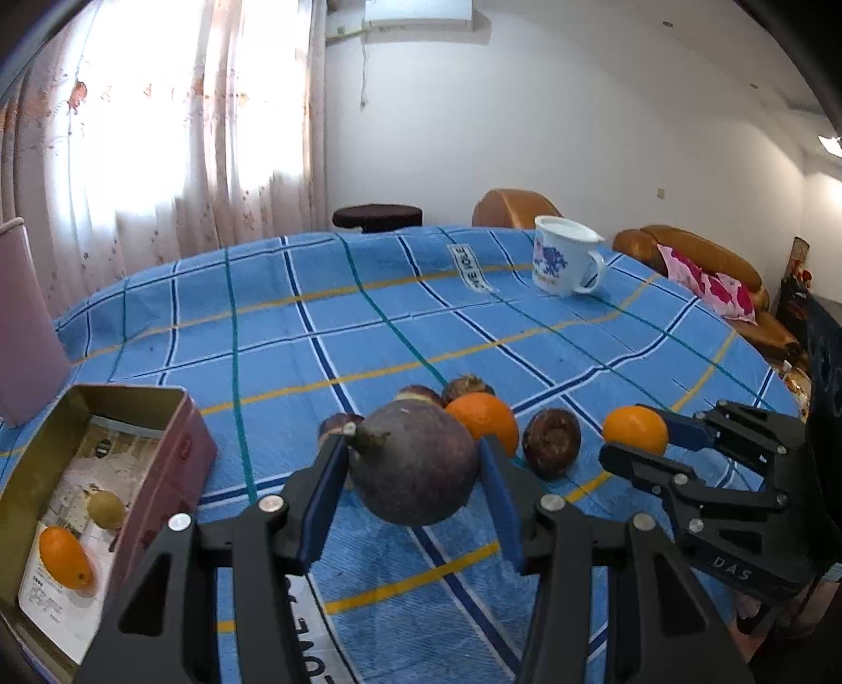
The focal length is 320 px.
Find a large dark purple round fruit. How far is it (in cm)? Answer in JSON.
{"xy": [416, 468], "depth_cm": 9.9}
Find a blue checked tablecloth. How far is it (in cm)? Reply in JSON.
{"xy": [368, 315], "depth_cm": 33.3}
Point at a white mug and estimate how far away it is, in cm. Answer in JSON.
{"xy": [565, 263], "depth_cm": 38.4}
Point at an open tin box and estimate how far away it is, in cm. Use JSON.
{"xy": [173, 442], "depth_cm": 13.3}
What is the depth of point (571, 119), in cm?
173.4
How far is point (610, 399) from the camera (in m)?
0.23
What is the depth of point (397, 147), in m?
2.06
